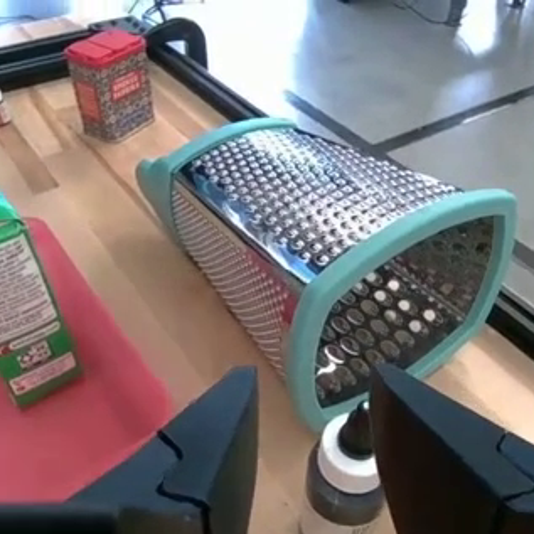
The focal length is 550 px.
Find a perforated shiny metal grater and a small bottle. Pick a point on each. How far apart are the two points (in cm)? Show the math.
Perforated shiny metal grater: at (349, 253), depth ≈ 24.2 cm
Small bottle: at (346, 497), depth ≈ 20.8 cm
Difference in the image plane ≈ 9.6 cm
Depth difference = 24.2 − 20.8 = 3.4 cm
Distance = √(difference in the image plane² + depth difference²) = √(9.6² + 3.4²) = 10.2 cm
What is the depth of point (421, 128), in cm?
227.7
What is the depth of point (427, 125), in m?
2.298
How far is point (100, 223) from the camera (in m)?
0.442
